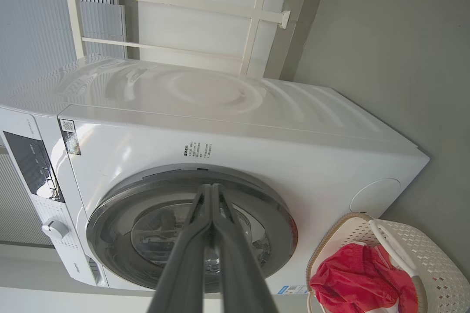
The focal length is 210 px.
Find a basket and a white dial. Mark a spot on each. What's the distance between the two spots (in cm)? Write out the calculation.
Basket: at (419, 255), depth ≈ 34.8 cm
White dial: at (55, 229), depth ≈ 50.7 cm
Difference across the image ≈ 73.2 cm
Depth difference = 50.7 − 34.8 = 15.9 cm
Distance = √(difference across the image² + depth difference²) = √(73.2² + 15.9²) = 74.9 cm
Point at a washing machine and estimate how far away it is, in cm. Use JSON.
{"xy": [127, 131], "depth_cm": 37.3}
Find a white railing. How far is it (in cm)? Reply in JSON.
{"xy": [254, 13], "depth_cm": 109.2}
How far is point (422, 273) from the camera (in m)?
0.317
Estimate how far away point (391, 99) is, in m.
0.537
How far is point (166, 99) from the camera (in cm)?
47.1
